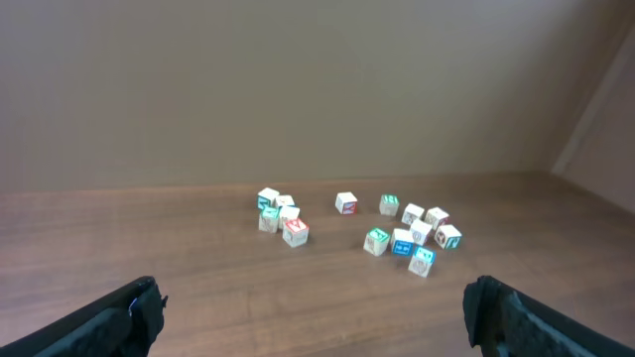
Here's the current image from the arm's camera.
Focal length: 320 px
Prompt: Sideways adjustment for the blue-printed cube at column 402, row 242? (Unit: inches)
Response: 5.3 inches to the right

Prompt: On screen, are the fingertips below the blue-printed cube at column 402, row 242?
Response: Yes

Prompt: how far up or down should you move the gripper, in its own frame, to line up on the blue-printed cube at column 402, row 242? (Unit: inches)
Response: 9.7 inches down

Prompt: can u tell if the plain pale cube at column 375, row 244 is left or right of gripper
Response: Right

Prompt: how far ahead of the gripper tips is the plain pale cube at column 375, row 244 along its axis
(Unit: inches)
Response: 13.5 inches

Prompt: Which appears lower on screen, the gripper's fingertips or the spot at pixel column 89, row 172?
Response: The gripper's fingertips

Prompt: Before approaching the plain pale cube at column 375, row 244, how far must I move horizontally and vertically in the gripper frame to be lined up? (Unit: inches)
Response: 3.6 inches to the right and 9.7 inches down

